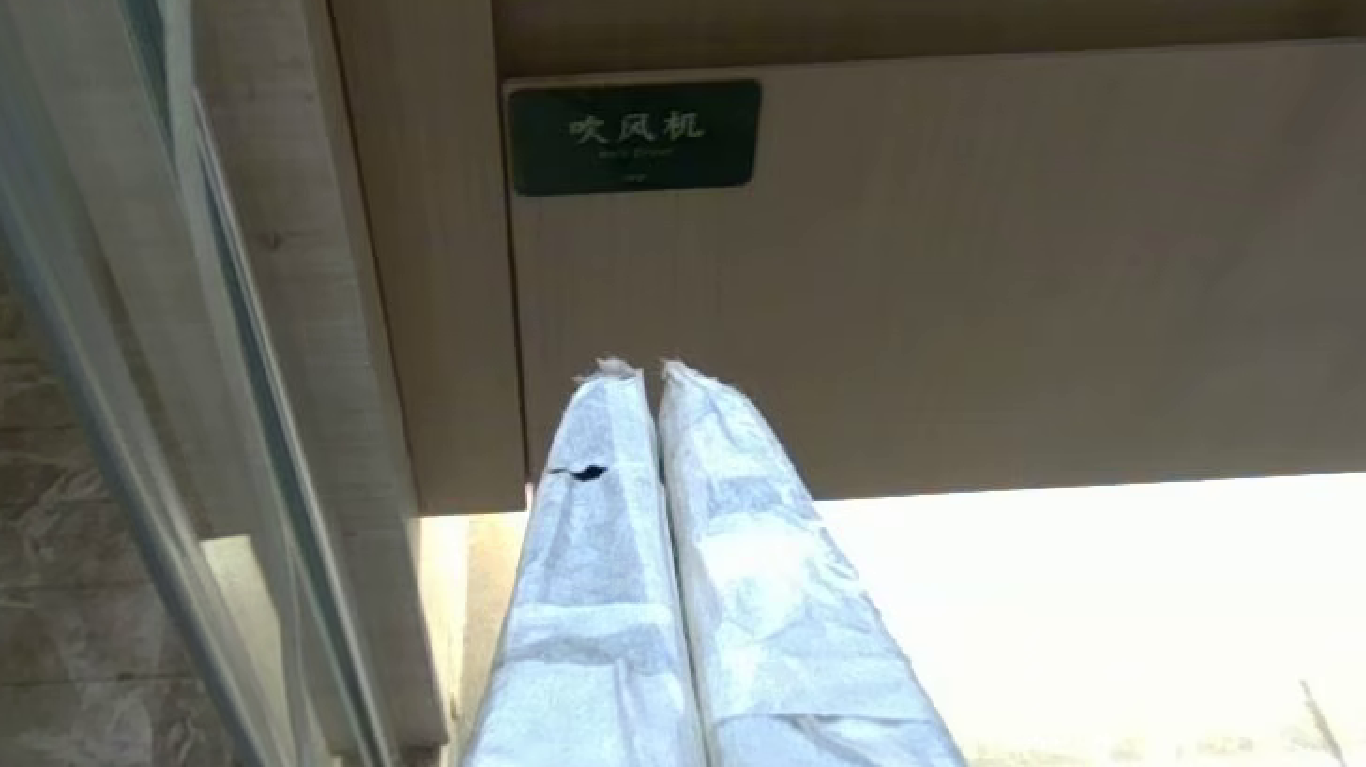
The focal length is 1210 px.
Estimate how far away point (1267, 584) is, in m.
0.914
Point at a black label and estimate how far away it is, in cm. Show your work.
Location: (633, 135)
Opposite edges: (507, 143), (756, 133)
Apparent size = √((756 − 507)² + (143 − 133)²) = 249 px
Real size ≈ 10.1 cm
Depth = focal length × real size ÷ apparent size = 1210 × 10.1 ÷ 249 = 49.1 cm
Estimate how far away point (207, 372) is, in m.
0.343
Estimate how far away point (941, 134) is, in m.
0.498
